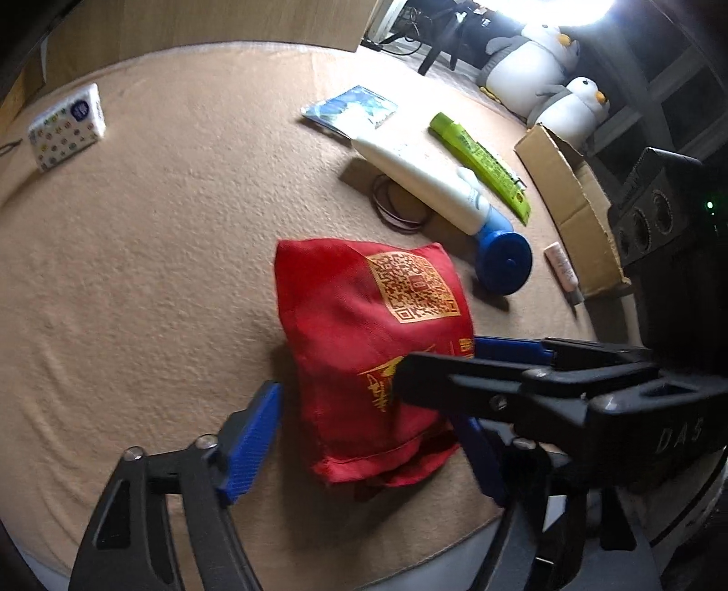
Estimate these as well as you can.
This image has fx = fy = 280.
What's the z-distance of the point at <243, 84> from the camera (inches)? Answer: Estimated at 7.6 in.
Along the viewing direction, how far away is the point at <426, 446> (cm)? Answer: The depth is 12.5 cm.
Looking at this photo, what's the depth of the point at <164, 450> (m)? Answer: 0.098 m, roughly.
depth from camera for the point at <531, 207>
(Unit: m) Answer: Estimated at 0.284 m.
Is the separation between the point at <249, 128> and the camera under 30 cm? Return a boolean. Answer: True
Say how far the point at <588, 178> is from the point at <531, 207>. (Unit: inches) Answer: It's about 9.4 in.
